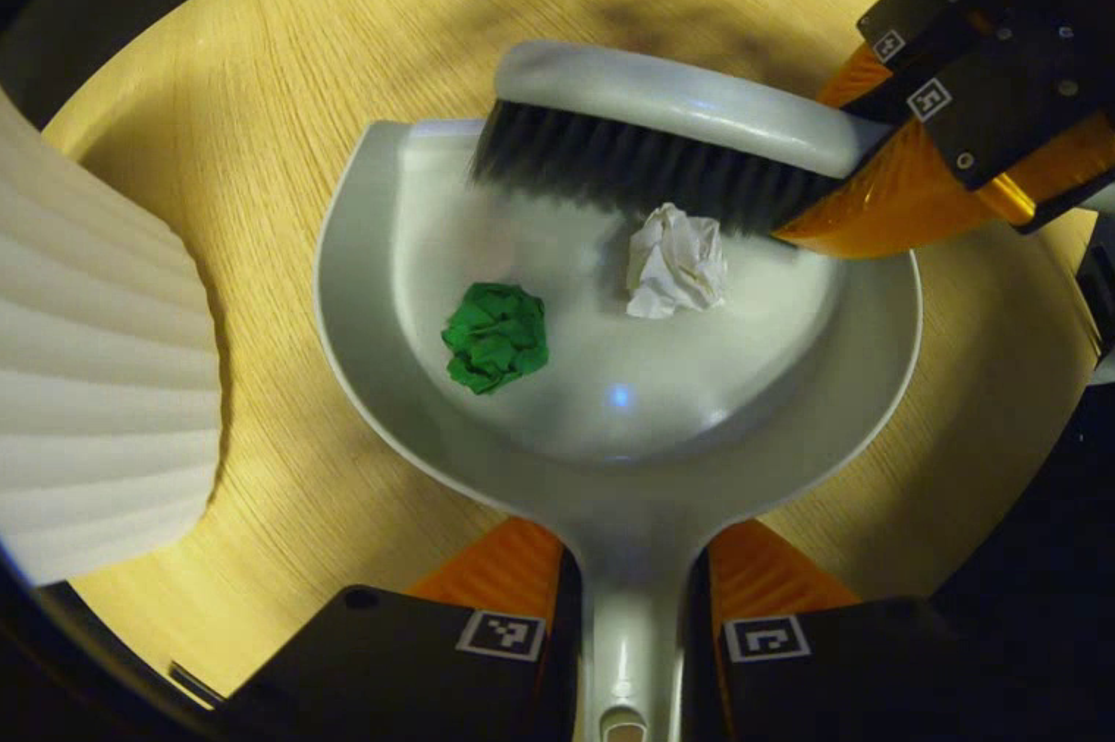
Input: 2 cm wide hole, the white crumpled paper pass or not
Output: no
Input: If I'm looking through this camera, how far away is the white crumpled paper (centimeters)? Tell me briefly.
Output: About 15.8 cm from the camera.
Input: How far does the camera sit from the grey dustpan (centimeters)? Tell me briefly.
Output: Its depth is about 15.1 cm.
Input: Give me the range from the camera to the wooden desktop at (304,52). [centimeters] Tell me briefly.
Output: Its depth is about 18.8 cm.
Input: depth of the green paper ball
[centimeters] Tell me briefly.
Output: Around 14.9 cm.
Input: Based on this photo, what's the distance between the white crumpled paper at (677,263) and the wooden desktop (centimeters)? Tell me briefly.
Output: Around 26.6 cm, point to point.
